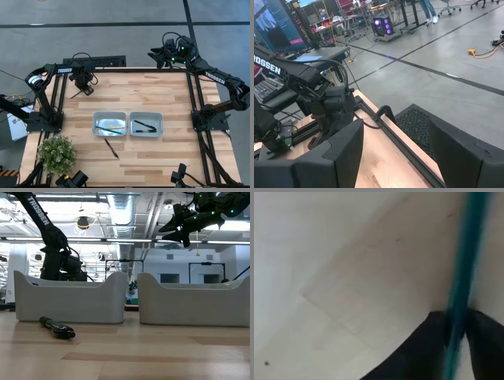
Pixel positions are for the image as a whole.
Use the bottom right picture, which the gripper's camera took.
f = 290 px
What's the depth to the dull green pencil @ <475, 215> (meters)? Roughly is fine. Approx. 0.08 m.
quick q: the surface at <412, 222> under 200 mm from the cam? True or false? True.
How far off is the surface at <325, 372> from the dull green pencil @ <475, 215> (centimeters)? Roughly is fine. Approx. 8 cm.
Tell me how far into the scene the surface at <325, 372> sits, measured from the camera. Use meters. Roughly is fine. Approx. 0.12 m.
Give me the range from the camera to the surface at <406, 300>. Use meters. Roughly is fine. Approx. 0.09 m.
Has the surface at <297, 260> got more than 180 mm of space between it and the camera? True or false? False.
